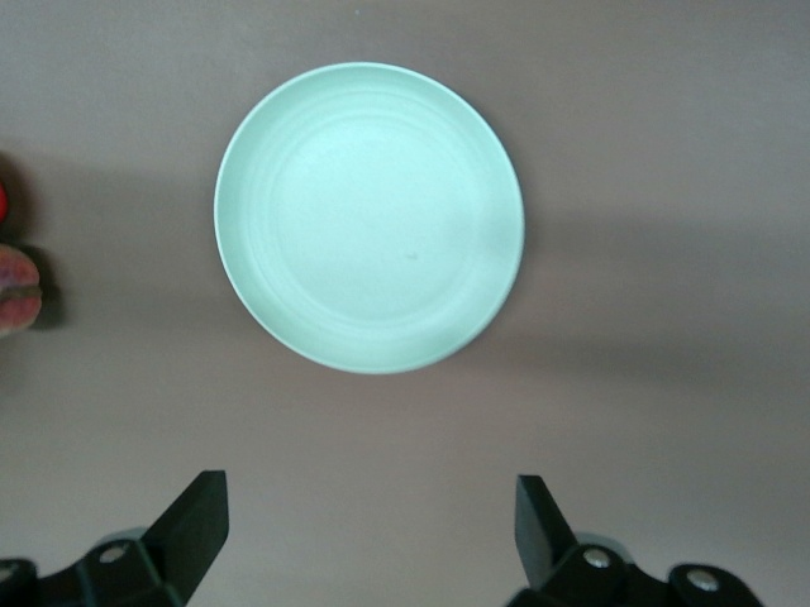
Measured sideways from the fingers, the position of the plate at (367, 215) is 1.8cm to the left.
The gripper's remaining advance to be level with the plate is 22.1cm.
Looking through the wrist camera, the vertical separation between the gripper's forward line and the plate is 10.3cm up.
